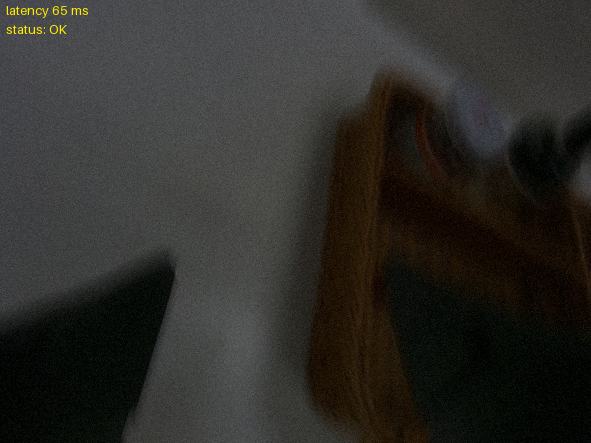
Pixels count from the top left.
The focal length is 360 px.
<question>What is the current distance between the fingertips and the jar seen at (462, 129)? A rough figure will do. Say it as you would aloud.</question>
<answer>Nineteen centimetres</answer>
